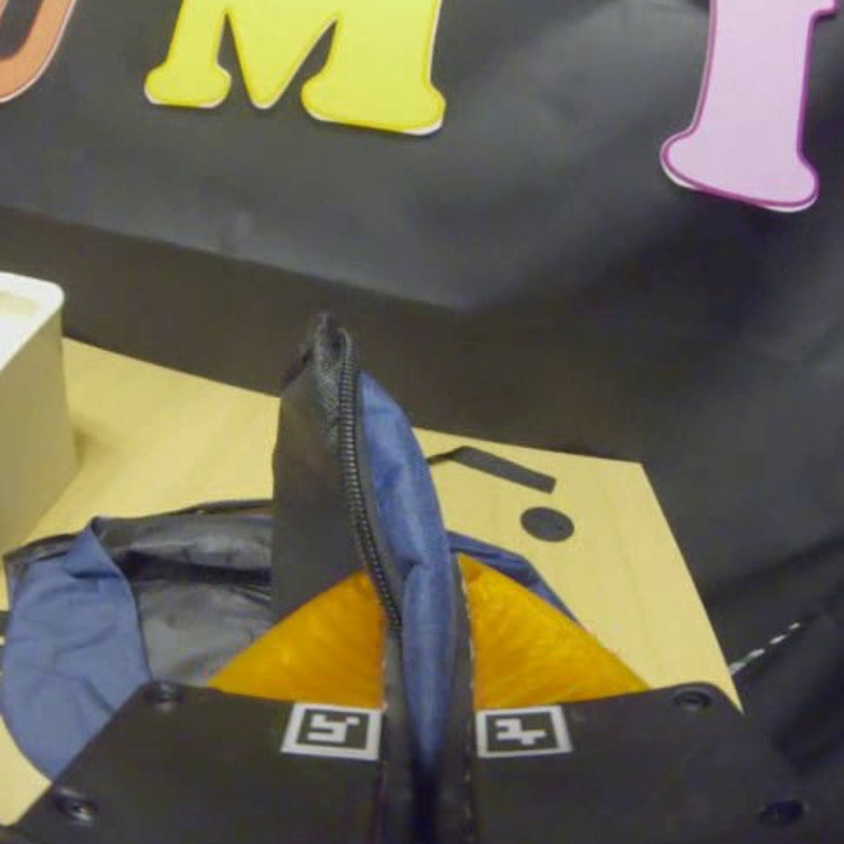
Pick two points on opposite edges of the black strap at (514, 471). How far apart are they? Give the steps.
Real size ≈ 13.3 cm
Opposite edges: (443, 453), (556, 482)
Size in pixels = √((556 − 443)² + (482 − 453)²) = 117 px
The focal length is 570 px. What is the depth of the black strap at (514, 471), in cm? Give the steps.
Distance from the camera = focal length × real size ÷ size in pixels = 570 × 13.3 ÷ 117 = 64.8 cm
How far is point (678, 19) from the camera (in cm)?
41.8
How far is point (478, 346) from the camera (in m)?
0.592
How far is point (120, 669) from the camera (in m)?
0.272
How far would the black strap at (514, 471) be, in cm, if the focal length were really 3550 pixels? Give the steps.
Distance from the camera = focal length × real size ÷ size in pixels = 3550 × 13.3 ÷ 117 = 403.5 cm
